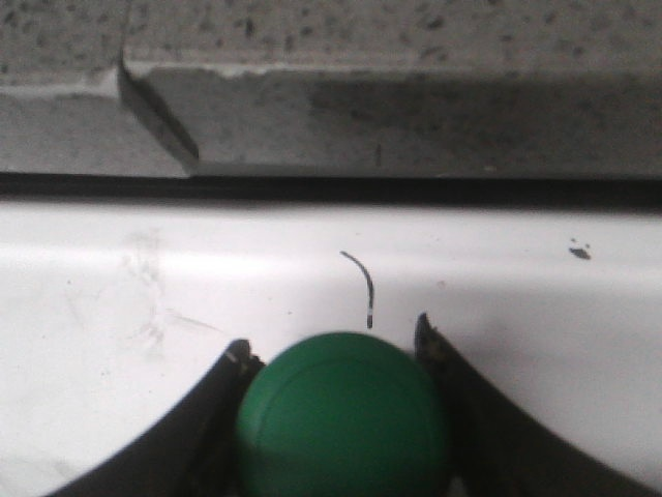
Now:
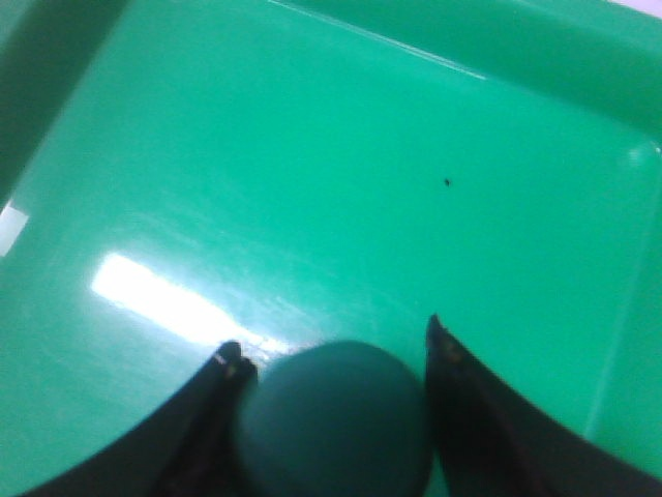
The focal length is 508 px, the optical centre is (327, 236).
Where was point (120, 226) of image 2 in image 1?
out of view
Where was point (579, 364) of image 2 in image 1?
out of view
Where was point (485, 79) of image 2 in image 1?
out of view
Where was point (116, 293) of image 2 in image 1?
out of view
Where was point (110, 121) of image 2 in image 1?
out of view
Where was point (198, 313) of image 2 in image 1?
out of view
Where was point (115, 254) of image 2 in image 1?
out of view
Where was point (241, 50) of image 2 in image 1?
out of view
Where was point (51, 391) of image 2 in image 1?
out of view
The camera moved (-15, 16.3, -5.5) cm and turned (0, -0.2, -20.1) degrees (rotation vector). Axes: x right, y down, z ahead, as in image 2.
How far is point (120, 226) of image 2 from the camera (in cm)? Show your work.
Match in image 1: out of view, so can't triangulate
Depth by eye ≈ 18.7 cm
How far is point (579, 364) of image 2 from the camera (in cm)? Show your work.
Match in image 1: out of view, so can't triangulate
Depth by eye ≈ 17.6 cm
